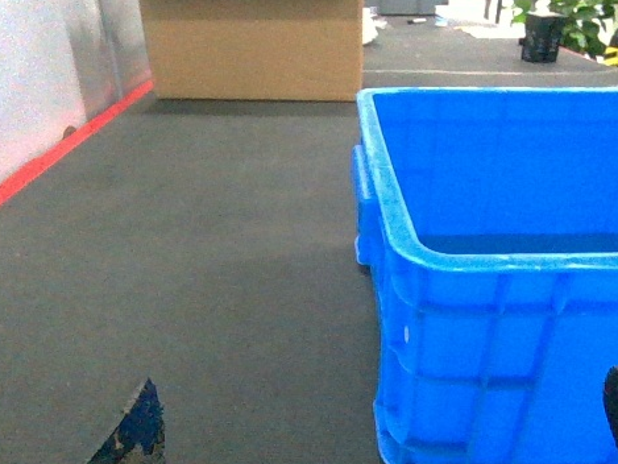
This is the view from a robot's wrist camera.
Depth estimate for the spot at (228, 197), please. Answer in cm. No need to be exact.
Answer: 73
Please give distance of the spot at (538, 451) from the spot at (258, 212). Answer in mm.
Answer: 457
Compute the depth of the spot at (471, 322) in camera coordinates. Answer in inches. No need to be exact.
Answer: 10
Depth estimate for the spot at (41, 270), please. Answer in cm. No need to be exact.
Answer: 57
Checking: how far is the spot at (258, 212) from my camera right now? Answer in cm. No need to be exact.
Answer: 68
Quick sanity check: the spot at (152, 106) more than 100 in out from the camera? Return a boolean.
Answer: False
